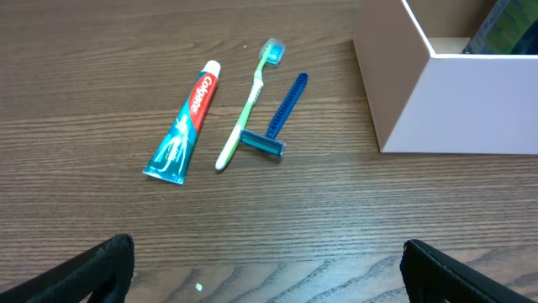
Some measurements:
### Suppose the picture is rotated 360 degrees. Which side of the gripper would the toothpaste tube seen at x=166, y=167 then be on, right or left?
left

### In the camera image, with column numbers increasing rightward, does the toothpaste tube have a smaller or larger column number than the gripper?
smaller

